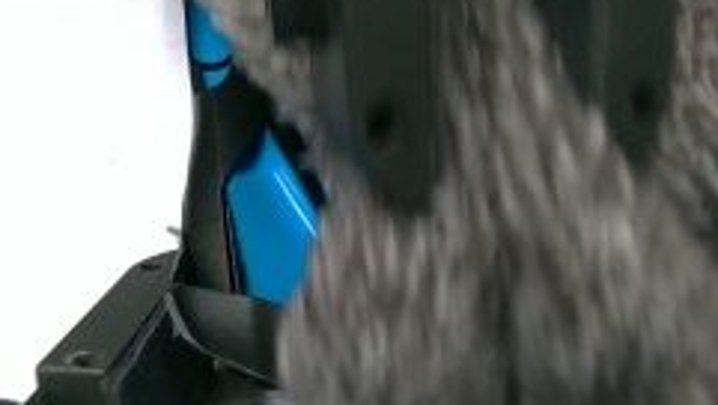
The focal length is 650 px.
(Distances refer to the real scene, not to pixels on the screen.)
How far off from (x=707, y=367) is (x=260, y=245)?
5.1 cm

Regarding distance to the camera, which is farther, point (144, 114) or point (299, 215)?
point (144, 114)

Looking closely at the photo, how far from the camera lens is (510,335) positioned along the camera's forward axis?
0.197 ft

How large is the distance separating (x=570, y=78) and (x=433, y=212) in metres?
0.018

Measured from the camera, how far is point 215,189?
8.2 cm

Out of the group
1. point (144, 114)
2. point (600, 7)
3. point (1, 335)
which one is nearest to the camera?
point (600, 7)

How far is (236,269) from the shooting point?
0.081m

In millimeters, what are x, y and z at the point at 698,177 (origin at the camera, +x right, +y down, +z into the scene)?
(34, -2, 65)

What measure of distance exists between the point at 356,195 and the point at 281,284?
22mm

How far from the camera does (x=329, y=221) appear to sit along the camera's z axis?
0.208 feet

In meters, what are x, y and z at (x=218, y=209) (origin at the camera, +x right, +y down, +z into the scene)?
(-0.018, 0.001, 0.081)

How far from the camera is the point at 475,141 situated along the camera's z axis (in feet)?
0.200

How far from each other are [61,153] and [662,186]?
0.111m

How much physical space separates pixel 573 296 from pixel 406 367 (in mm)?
17

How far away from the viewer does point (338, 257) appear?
0.062m

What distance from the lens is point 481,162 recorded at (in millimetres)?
61

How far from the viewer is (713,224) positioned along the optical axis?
66 mm

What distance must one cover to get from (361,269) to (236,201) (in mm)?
27

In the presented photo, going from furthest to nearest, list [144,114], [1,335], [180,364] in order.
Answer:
[144,114], [1,335], [180,364]

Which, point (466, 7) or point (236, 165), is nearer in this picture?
point (466, 7)

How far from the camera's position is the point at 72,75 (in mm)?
140

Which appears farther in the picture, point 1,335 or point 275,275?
point 1,335

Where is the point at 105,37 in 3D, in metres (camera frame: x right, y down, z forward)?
(-0.057, -0.037, 0.146)
